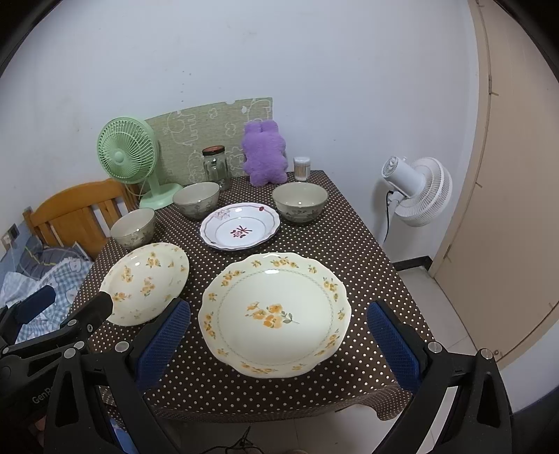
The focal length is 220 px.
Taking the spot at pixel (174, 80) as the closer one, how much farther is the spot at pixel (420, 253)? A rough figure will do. 69 centimeters
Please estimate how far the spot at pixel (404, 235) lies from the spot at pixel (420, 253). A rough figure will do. 29 centimeters
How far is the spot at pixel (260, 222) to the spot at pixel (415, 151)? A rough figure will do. 79 centimeters
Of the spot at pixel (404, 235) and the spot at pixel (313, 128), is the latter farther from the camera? no
